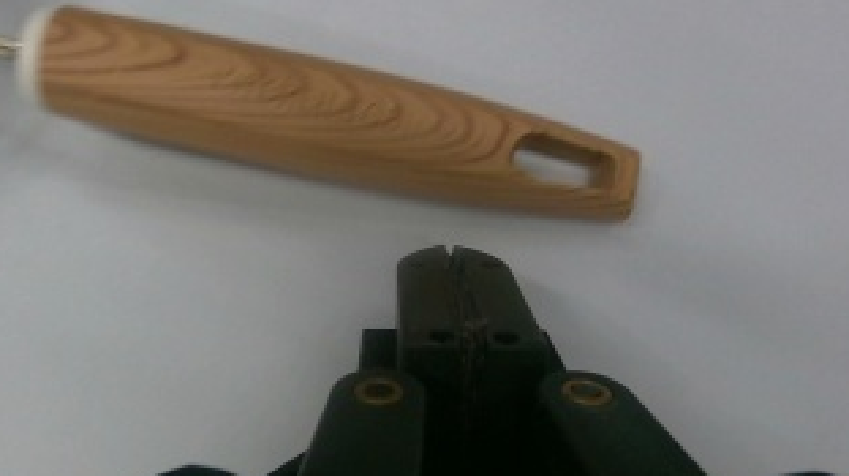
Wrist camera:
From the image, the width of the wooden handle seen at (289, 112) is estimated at 2 cm.
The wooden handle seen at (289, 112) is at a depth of 11 cm.
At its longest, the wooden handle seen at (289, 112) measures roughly 12 cm.
